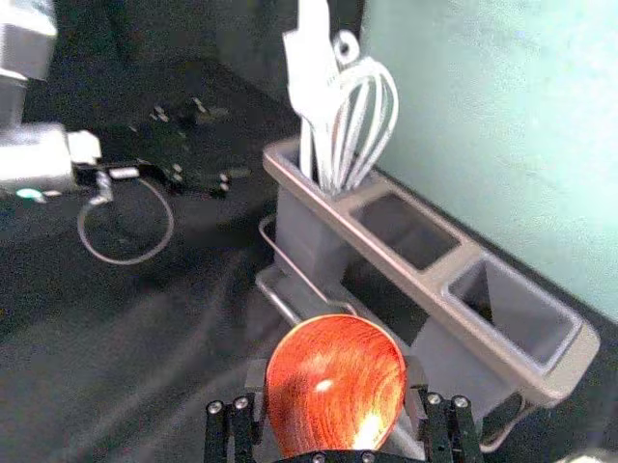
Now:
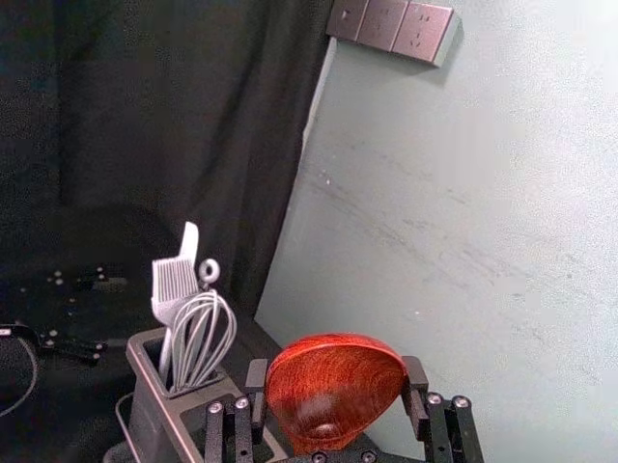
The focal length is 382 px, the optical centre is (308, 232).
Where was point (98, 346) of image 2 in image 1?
[223, 178]
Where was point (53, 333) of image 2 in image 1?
[178, 168]
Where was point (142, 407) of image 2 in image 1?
[292, 222]
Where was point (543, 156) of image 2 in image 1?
out of view
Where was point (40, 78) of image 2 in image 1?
out of view
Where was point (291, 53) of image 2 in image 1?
out of view
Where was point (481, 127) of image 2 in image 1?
out of view
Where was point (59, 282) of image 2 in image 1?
[164, 118]
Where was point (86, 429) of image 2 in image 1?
[230, 259]
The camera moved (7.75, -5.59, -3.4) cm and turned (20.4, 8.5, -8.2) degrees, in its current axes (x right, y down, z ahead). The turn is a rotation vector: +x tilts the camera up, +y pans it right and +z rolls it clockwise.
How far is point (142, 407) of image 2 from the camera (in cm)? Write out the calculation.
Match in image 1: (292, 222)
Lens distortion: small
Without the rotation = (292, 222) rotated by (-20.4, -8.5, 8.2) degrees = (223, 357)
Disparity in x = 223 - 142 = 81 px
Pixels from centre = 223 - 308 = -85 px
Depth = (focal length * move right - pixels from centre * move ahead) / disparity = (382 * 7.75 - (-85) * (-3.4)) / 81 = (2960.5 - 289) / 81 = 2671.5 / 81 = 33.0 cm
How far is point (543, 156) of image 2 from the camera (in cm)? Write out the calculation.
Match in image 1: out of view, so can't triangulate
Estimated depth ≈ 59.1 cm
